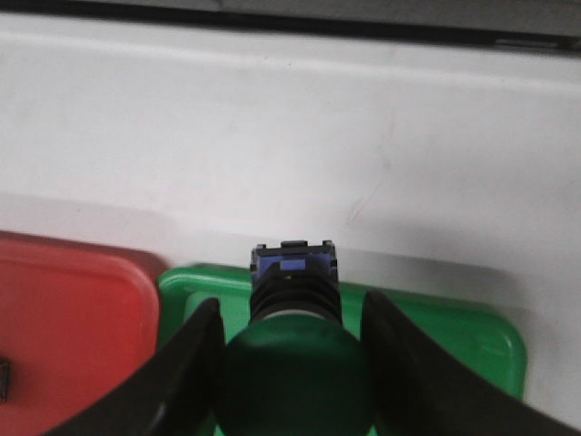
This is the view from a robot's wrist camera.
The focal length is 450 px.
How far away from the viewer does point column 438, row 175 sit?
About 31.1 cm from the camera.
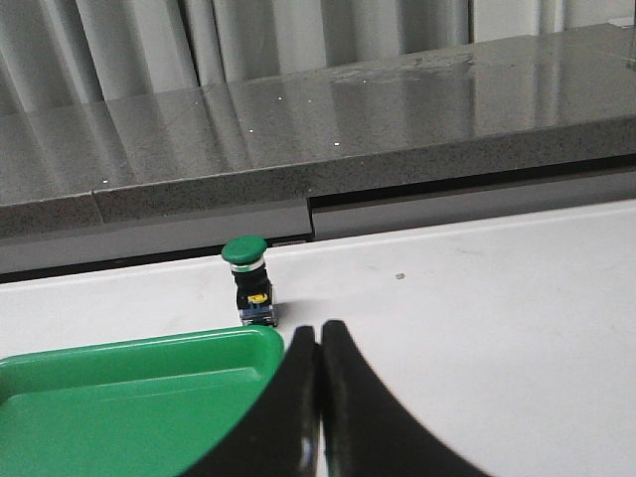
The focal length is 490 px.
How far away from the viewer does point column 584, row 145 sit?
About 50.0 cm from the camera.
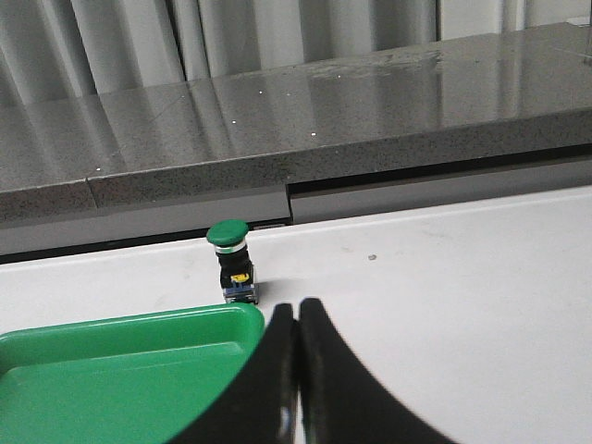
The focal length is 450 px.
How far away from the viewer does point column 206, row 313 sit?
About 39.0 cm from the camera.
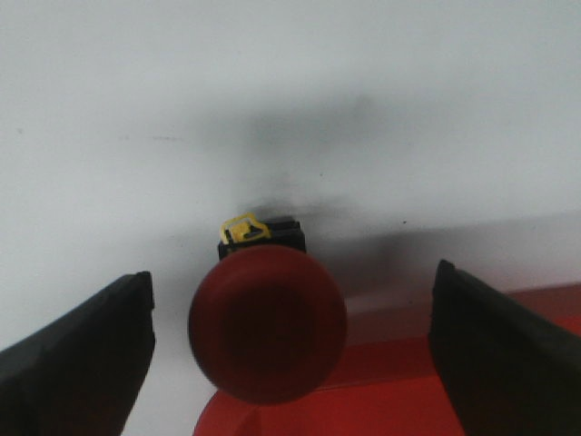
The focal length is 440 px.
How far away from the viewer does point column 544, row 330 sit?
About 7.5 cm from the camera.
